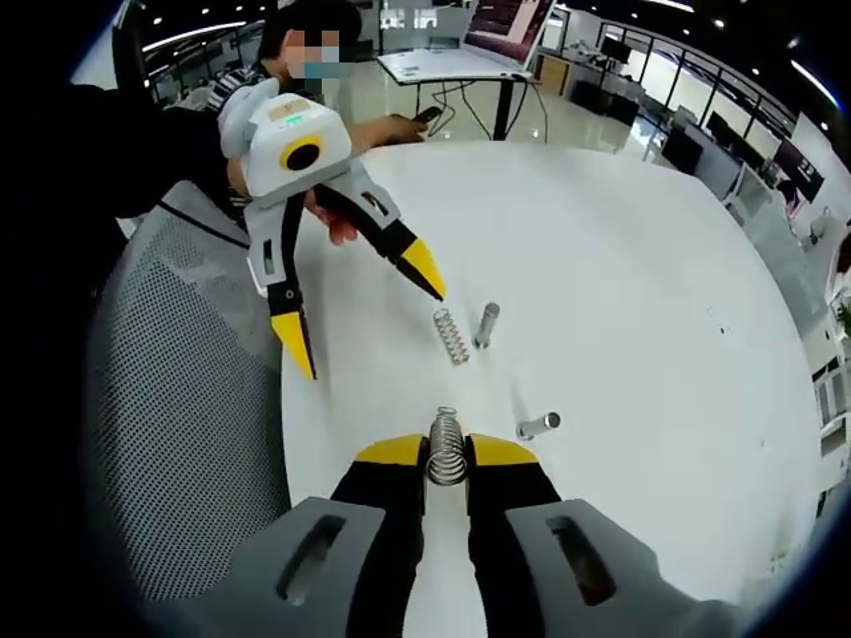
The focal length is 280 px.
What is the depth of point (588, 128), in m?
2.540
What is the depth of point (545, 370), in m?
0.243
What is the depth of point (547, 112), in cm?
260.8
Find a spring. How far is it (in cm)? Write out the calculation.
Pixel: (447, 331)
Edges: (439, 311), (463, 362)
Span in pixels = sqrt((463 - 439)^2 + (362 - 311)^2) = 56 px
Physical span: about 5.5 cm
Distance from the camera = focal length * physical span / span in pixels = 280 * 5.5 / 56 = 27.5 cm
